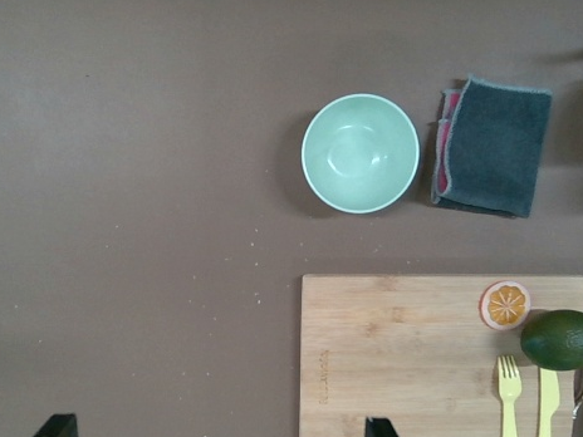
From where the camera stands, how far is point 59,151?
0.540 meters

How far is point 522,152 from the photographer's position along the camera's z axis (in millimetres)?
553

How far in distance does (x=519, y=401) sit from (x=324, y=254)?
11.53 inches

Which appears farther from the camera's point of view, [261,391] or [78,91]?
[261,391]

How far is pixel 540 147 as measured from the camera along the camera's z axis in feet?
1.829

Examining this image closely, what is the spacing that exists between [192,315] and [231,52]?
0.303 metres

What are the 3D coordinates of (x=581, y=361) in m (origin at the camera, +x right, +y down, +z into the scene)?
(0.303, 0.150, 0.519)

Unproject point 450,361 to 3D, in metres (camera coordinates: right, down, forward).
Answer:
(0.186, 0.168, 0.574)

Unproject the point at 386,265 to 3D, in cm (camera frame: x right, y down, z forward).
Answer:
(11.0, 5.6, 57.4)

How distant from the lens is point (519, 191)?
55.2 cm

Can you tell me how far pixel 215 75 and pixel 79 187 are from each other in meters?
0.200

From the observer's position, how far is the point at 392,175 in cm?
52.7

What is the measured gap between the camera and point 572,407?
0.589m

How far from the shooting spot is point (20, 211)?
1.780 ft

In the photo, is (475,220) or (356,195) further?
(475,220)

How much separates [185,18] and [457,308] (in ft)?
1.467

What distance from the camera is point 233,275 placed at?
0.565 meters

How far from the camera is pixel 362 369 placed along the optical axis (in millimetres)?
568

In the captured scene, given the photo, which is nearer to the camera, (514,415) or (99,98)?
(99,98)

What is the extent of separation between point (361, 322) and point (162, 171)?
286 mm

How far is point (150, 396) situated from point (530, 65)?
58.2 centimetres
